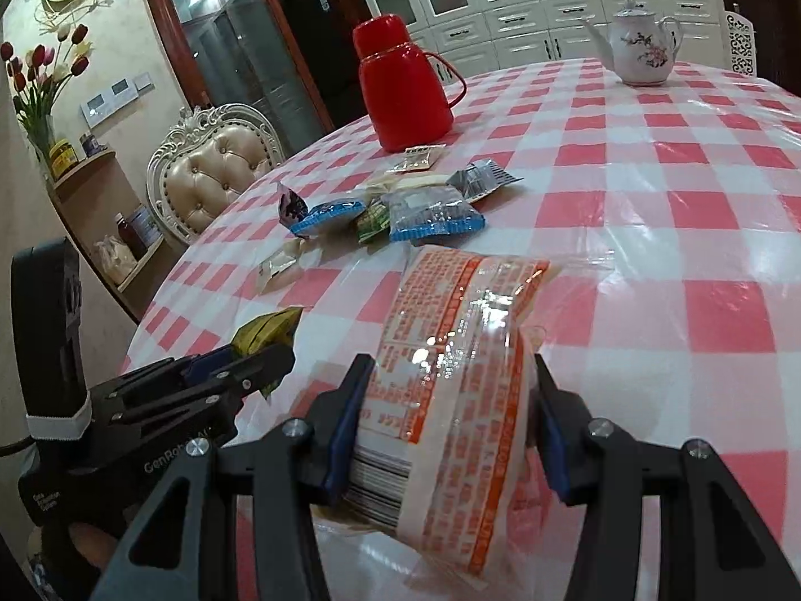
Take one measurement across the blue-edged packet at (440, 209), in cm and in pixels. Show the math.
Actual span: about 6.9 cm
Opposite edges: (389, 217), (471, 205)
Span in the image = sqrt((471 - 389)^2 + (217 - 205)^2) = 83 px
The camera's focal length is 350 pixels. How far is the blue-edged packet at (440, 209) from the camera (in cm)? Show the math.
Distance = focal length * actual span / span in the image = 350 * 6.9 / 83 = 29.1 cm
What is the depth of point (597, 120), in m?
0.408
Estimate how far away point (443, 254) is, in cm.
11.1
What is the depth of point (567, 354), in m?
0.173
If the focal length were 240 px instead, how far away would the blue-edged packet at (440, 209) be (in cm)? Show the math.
Distance = focal length * actual span / span in the image = 240 * 6.9 / 83 = 20.0 cm
